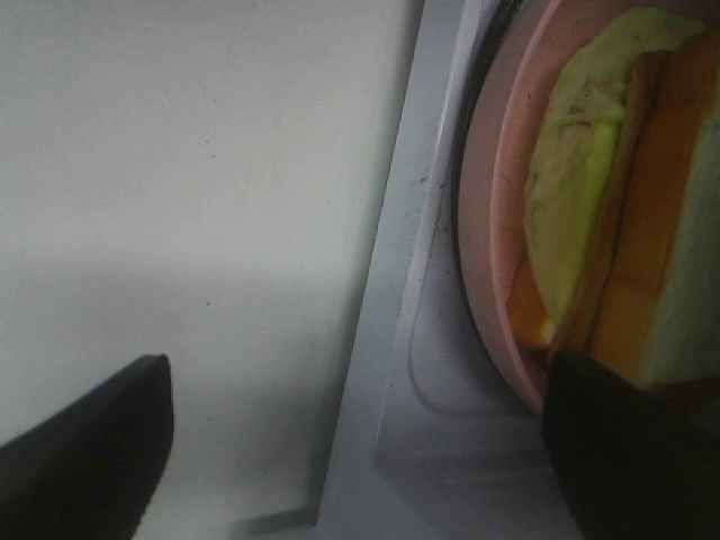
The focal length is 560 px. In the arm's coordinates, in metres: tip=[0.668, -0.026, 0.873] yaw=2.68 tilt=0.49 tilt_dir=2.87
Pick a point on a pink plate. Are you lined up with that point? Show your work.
Pink plate: at (486, 208)
Going straight down, the gripper lands at: (211, 251)
Error right in the image ≈ 0.068 m
Error up in the image ≈ 0.027 m
Image right, in the arm's axes = (cos(yaw), sin(yaw)) = (cos(2.68), sin(2.68)) = (-0.895, 0.445)
Image up, in the arm's axes = (-sin(yaw), cos(yaw)) = (-0.445, -0.895)
Move = error right * image right + error up * image up = 0.068 * (-0.895, 0.445) + 0.027 * (-0.445, -0.895) = (-0.073, 0.006) m
Goal = tip + move = (0.668, -0.026) + (-0.073, 0.006) = (0.595, -0.020) m
Length of the move = sqrt((-0.073)^2 + 0.006^2) = 0.073 m
Lined up (within 0.02 m)? 0.073 >= 0.02, so no
